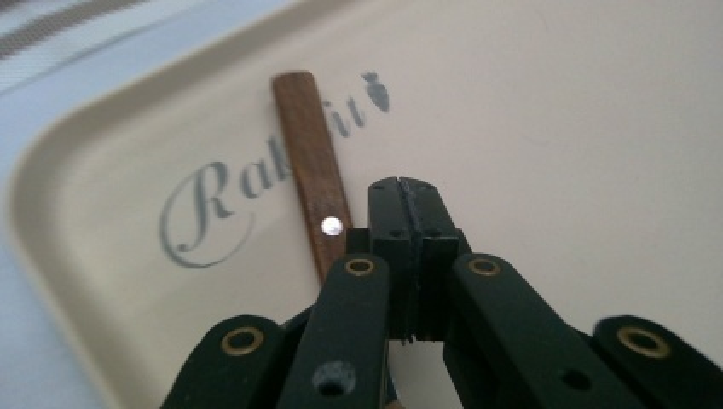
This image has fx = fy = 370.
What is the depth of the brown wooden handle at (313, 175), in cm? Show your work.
Real size ≈ 1.5 cm
Edges: (295, 180), (338, 169)
Size in the image = √((338 - 295)² + (180 - 169)²) = 44 px
Distance = focal length × real size / size in the image = 370 × 1.5 / 44 = 12.6 cm
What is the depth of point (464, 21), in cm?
17.3
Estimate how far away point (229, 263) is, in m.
0.116
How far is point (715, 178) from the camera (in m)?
0.153
